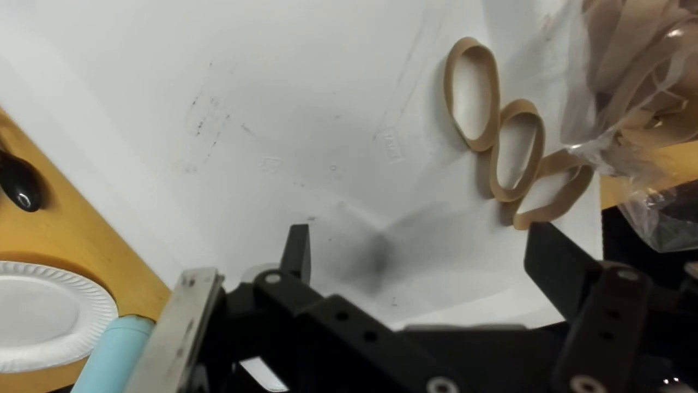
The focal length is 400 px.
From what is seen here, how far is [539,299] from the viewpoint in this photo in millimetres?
280

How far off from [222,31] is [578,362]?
0.179 meters

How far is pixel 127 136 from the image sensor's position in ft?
0.674

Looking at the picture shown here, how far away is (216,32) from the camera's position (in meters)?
0.180

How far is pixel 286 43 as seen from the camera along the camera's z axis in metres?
0.183

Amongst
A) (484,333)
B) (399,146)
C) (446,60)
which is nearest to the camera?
(484,333)

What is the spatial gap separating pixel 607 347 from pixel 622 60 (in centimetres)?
14.6

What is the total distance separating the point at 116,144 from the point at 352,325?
17.9 cm

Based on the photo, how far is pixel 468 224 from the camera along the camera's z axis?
242 millimetres

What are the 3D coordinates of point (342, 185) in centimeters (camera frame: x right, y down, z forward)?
(-0.3, -0.6, 22.5)

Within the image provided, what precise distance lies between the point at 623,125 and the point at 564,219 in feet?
0.237

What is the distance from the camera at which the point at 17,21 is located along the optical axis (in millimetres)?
175

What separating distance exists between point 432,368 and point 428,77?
0.491 ft

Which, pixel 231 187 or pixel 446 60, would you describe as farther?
pixel 231 187

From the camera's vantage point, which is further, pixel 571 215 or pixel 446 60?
pixel 571 215

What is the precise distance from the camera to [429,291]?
10.80 inches

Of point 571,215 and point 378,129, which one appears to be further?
point 571,215

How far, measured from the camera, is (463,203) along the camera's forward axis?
23.4 cm

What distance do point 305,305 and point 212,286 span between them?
0.029m

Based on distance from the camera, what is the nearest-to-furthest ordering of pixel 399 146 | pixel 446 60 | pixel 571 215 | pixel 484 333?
1. pixel 484 333
2. pixel 446 60
3. pixel 399 146
4. pixel 571 215

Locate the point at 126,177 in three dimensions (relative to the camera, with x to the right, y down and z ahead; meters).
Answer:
(-0.121, -0.011, 0.217)

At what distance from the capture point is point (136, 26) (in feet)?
0.583

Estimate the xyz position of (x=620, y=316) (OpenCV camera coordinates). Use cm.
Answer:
(6.0, 2.7, 8.9)
